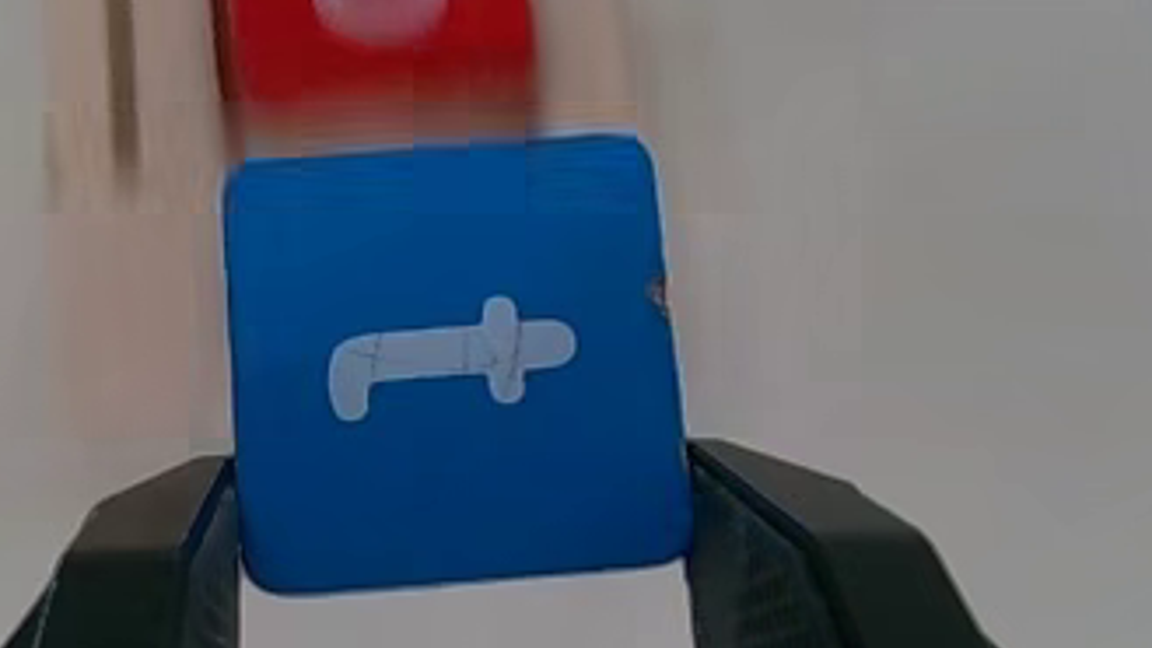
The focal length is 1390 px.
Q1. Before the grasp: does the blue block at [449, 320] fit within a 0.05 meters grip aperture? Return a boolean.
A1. True

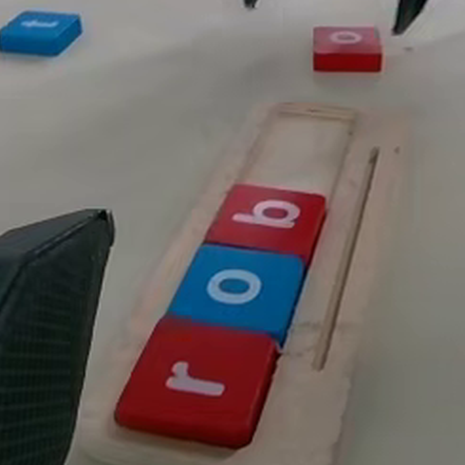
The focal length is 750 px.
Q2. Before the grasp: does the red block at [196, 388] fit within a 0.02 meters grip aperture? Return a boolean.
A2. False

